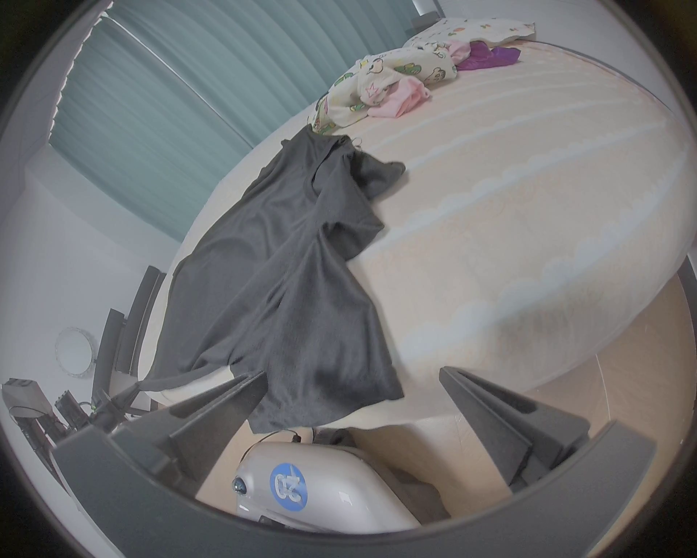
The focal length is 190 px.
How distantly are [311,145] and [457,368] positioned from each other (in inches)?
13.50

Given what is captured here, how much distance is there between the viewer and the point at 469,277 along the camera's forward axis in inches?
3.72

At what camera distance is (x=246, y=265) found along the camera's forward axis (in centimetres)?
22.4

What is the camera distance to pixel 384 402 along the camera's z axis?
9.6cm

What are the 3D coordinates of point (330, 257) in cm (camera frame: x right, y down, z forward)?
(-1.3, -1.6, 13.4)

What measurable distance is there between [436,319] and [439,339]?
0.44 inches

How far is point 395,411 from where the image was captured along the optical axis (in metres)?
0.092

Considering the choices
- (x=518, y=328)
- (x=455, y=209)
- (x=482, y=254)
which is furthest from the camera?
(x=455, y=209)

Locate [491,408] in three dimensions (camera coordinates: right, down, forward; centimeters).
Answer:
(5.1, 4.6, 4.8)

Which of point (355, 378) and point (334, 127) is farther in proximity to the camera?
point (334, 127)

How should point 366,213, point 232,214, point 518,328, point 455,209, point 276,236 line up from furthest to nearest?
point 232,214
point 276,236
point 366,213
point 455,209
point 518,328

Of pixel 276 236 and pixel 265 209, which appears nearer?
pixel 276 236

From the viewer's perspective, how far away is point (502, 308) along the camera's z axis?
80 mm

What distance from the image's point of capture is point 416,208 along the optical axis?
0.134 m

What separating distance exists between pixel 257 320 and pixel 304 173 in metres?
0.220

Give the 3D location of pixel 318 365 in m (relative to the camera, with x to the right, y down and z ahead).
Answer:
(-0.019, 0.054, 0.111)

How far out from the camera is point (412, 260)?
0.386ft

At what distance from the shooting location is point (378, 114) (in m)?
0.252

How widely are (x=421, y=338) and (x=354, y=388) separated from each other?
4.8cm

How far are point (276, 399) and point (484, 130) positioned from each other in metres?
0.307

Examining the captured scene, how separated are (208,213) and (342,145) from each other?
77.3 centimetres

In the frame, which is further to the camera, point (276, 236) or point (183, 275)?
point (183, 275)

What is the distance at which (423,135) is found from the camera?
175 mm
